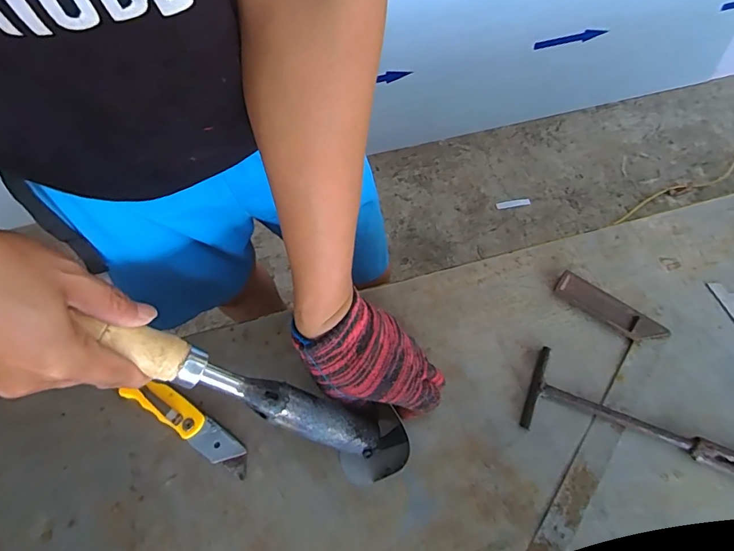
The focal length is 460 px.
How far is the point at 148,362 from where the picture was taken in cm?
31.2

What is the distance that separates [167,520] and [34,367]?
234mm

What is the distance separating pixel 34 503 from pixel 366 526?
294 millimetres

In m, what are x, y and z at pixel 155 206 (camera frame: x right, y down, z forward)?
(-0.217, -0.072, 0.470)

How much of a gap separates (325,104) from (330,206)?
70 mm

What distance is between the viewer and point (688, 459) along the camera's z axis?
1.351ft

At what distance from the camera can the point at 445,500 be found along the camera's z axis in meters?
0.409

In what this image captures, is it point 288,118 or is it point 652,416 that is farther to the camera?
point 652,416

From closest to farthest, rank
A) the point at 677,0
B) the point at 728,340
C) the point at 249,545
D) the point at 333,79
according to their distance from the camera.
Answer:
the point at 333,79, the point at 249,545, the point at 728,340, the point at 677,0

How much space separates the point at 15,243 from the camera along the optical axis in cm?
24.5

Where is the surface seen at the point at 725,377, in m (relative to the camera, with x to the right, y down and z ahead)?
(0.344, 0.097, 0.442)

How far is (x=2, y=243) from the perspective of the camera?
24.0cm

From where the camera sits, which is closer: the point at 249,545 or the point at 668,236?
the point at 249,545

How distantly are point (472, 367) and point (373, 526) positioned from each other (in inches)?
6.48

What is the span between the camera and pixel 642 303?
464 millimetres

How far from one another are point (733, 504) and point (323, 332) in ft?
1.251

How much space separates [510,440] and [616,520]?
0.102 meters

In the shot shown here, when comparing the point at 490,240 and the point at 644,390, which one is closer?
the point at 644,390

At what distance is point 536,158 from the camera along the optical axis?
144.0 cm

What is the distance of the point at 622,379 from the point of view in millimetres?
441

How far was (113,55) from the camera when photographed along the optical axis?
0.698ft

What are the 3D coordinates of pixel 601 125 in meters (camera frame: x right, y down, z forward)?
(0.779, -0.501, 1.481)

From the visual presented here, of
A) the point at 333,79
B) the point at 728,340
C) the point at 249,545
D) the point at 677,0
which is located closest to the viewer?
the point at 333,79
